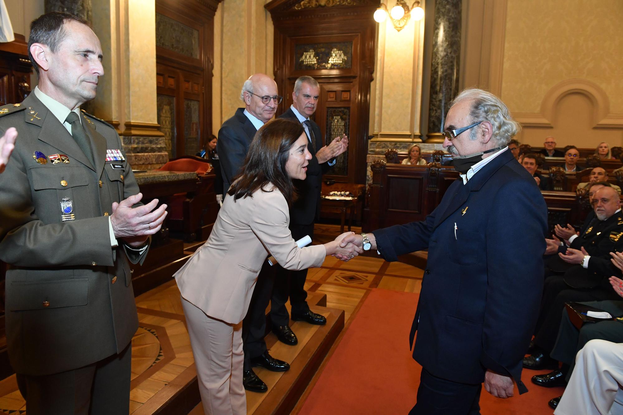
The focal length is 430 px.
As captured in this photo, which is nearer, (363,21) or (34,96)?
(34,96)

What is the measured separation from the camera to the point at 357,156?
29.6ft

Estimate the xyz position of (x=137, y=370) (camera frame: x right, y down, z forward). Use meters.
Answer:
(-1.05, 0.99, 2.60)

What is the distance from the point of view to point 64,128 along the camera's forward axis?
1.42 metres

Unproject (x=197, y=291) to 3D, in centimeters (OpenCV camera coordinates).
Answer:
(-47, 35, 179)

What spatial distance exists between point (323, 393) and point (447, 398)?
1307 mm

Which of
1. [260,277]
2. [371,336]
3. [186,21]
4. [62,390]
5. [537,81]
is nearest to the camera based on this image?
[62,390]

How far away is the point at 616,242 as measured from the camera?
3.20 meters

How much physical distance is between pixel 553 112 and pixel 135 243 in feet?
31.5

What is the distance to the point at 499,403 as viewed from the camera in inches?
107

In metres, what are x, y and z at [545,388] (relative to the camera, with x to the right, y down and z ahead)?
(1.62, 1.25, 2.97)

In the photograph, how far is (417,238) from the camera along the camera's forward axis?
2145 millimetres

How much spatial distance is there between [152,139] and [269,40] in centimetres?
429

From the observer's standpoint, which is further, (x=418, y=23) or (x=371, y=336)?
(x=418, y=23)

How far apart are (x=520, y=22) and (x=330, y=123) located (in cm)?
441

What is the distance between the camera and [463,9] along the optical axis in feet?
29.3

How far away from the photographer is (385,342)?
350cm

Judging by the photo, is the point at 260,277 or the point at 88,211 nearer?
the point at 88,211

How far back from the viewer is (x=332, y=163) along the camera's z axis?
3.22 m

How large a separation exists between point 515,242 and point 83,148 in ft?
4.94

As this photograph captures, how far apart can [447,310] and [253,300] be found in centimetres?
124

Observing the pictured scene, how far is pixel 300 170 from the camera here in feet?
6.31

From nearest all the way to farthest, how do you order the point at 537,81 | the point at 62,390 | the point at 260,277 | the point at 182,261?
1. the point at 62,390
2. the point at 260,277
3. the point at 182,261
4. the point at 537,81
